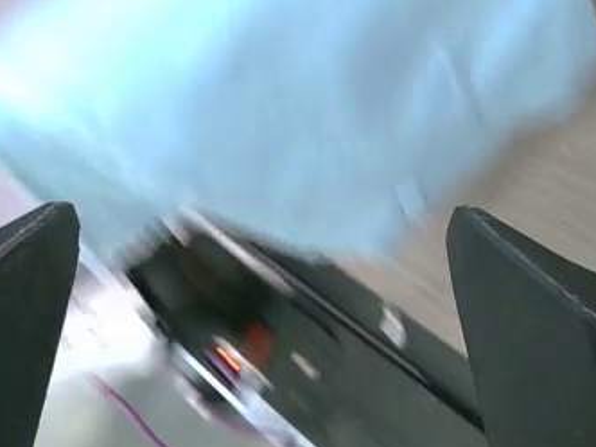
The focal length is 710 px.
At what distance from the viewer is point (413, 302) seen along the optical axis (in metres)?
0.586

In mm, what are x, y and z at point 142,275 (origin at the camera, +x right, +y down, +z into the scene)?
(-121, 40, 551)

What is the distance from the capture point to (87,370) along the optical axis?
0.512 meters

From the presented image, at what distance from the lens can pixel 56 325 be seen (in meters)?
0.141

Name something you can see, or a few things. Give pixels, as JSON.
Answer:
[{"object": "trousers", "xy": [324, 17]}]

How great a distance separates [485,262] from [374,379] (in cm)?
48.3

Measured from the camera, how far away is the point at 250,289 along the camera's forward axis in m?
0.668

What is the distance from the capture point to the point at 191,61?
23.3cm

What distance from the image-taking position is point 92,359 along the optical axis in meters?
0.509

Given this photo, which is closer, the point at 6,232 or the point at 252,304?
the point at 6,232

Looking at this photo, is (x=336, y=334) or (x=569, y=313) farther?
(x=336, y=334)

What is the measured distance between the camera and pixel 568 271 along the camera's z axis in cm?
11.1

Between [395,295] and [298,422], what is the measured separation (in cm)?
14.4

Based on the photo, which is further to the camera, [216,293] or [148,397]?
[148,397]

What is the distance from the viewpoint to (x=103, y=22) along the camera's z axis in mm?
222

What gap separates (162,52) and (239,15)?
2.9cm

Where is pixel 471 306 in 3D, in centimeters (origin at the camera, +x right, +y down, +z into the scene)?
(3.4, 1.6, 14.1)

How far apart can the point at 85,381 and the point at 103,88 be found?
1.148ft
